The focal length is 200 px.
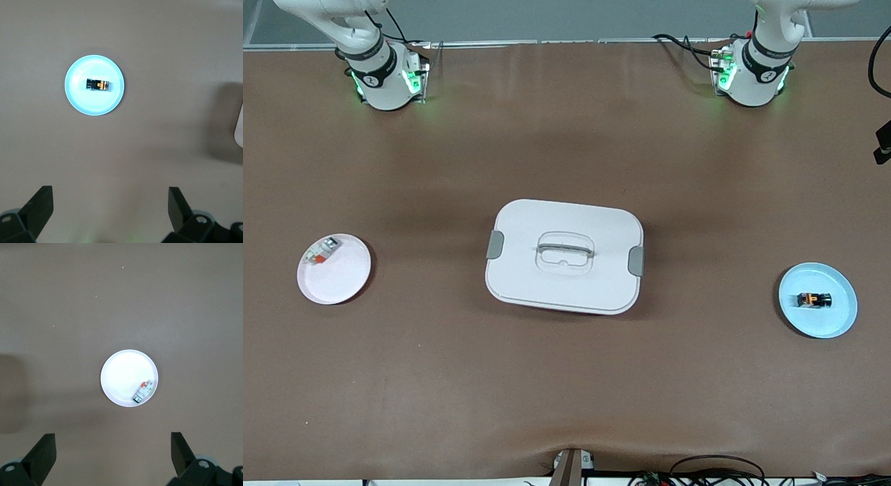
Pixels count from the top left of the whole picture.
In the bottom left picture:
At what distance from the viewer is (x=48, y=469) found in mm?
134

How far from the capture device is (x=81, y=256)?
633mm

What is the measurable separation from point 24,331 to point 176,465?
2.096 feet

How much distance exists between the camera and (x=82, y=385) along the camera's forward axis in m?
0.64

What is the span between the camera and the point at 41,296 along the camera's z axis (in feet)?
2.08

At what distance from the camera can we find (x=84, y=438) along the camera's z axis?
648 mm

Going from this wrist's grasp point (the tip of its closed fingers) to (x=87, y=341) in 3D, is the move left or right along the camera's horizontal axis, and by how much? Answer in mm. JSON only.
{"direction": "left", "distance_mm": 104}

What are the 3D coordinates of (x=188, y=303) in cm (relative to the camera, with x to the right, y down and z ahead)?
(22.1, -20.1, 64.3)

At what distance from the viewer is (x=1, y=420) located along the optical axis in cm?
64.1

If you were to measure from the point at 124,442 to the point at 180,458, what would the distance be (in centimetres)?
56.9

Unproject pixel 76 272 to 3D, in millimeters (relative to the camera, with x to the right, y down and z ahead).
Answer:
(-145, -297, 634)

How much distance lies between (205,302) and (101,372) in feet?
1.37

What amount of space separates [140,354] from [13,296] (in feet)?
1.47

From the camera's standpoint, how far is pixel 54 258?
63.2 cm

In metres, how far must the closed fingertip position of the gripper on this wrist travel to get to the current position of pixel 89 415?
0.50

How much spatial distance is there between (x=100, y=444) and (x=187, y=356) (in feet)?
1.34

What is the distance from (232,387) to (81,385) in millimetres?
507

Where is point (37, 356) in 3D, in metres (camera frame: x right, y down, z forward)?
(-0.273, -0.025, 0.639)

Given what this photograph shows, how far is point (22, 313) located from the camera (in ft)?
2.08

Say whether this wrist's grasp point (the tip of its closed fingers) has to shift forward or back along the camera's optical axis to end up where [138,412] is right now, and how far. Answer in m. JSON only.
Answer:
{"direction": "forward", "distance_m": 0.485}

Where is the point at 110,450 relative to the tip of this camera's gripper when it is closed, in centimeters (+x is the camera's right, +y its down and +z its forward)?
(-3.1, 22.6, 48.6)

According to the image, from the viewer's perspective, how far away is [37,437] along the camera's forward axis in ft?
2.11
